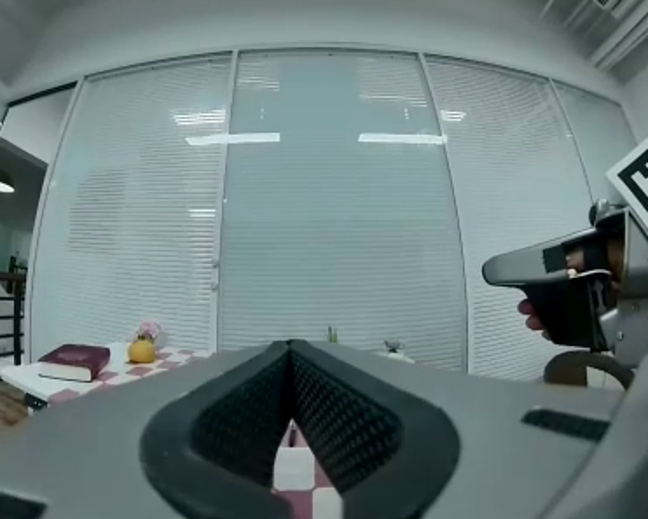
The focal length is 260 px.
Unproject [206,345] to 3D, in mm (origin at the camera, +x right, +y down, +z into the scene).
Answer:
(-466, 367, 1019)

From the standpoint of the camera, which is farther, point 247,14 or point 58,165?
point 247,14

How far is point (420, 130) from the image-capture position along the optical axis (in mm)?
1188

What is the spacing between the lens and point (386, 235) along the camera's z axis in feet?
3.737

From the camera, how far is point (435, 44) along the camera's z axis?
1.221 meters

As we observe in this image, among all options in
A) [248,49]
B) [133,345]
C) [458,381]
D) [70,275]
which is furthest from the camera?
[248,49]

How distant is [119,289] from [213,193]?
0.625m

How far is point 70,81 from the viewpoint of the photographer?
3.154ft

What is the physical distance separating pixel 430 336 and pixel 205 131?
1397 mm

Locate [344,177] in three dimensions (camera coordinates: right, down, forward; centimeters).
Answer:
(9.9, -36.2, 113.8)

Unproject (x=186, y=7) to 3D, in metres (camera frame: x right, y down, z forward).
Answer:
(-0.864, -1.624, 1.076)

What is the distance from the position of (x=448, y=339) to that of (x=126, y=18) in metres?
2.749

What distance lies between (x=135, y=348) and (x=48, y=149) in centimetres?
145.8

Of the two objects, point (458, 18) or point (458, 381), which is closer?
point (458, 381)

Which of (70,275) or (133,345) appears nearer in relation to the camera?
(133,345)

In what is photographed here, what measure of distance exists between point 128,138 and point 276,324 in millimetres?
1194

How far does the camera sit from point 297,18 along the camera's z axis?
114.2 centimetres

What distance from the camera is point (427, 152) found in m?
1.182

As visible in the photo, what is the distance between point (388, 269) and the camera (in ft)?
3.713

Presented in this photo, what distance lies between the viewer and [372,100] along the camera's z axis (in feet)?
3.867

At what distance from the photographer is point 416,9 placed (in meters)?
1.233

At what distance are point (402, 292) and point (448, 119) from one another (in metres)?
0.903

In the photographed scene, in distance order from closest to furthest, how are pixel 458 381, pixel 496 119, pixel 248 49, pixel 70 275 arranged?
1. pixel 458 381
2. pixel 70 275
3. pixel 248 49
4. pixel 496 119
